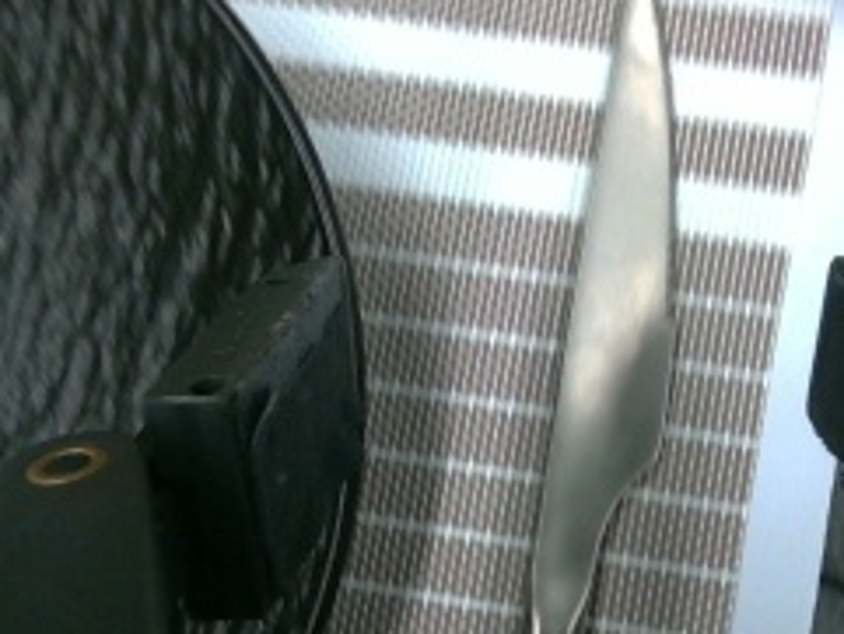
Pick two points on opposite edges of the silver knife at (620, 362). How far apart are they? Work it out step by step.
Real span ≈ 2.0 cm
Edge pixels: (565, 354), (669, 370)
Span in pixels = √((669 - 565)² + (370 - 354)²) = 105 px
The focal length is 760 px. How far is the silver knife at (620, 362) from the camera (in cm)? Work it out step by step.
Distance from the camera = focal length × real span / span in pixels = 760 × 2.0 / 105 = 14.5 cm
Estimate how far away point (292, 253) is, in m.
0.13
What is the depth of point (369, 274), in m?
0.15
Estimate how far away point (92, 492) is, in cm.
6.8
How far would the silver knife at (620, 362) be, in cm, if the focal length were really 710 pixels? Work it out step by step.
Distance from the camera = focal length × real span / span in pixels = 710 × 2.0 / 105 = 13.5 cm
